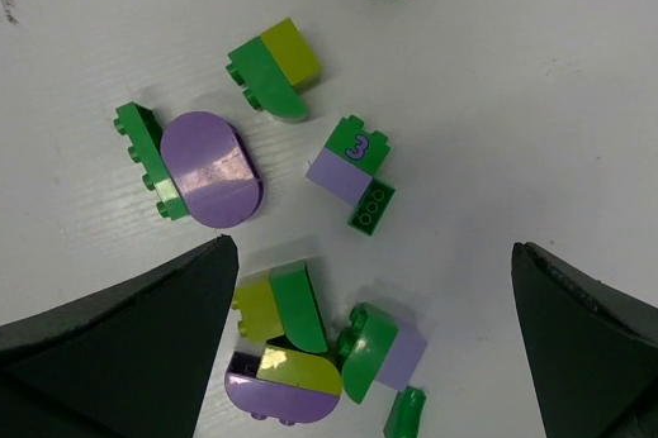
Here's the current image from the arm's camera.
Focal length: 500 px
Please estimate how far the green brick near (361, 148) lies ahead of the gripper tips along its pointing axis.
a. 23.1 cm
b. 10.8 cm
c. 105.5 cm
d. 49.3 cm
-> b
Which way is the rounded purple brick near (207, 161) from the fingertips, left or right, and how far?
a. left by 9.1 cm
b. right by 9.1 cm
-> a
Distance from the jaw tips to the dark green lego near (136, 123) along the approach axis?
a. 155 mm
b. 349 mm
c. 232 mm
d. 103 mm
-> d
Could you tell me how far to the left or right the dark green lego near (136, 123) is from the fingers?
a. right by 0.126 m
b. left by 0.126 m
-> b
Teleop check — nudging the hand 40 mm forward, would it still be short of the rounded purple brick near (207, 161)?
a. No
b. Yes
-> b
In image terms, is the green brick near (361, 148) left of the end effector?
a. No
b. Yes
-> b
